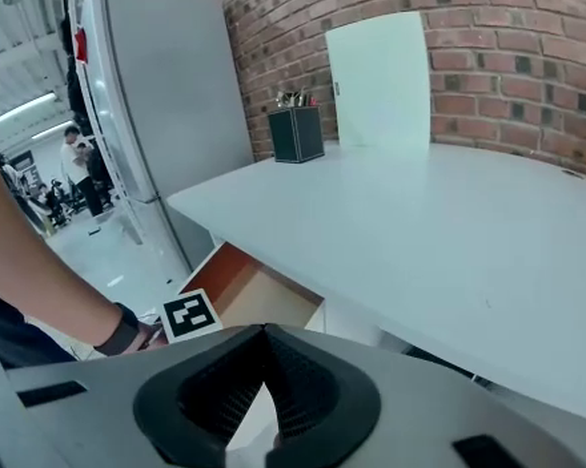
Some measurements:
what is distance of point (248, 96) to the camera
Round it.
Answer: 32 inches.
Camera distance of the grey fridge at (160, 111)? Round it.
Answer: 21 inches.
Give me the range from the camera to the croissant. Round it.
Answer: Not found.
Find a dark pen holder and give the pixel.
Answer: (298, 132)
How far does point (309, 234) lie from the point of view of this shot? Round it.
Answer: 8 inches.
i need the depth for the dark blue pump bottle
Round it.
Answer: Can't see any dark blue pump bottle.
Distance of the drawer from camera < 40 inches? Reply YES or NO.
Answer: YES.
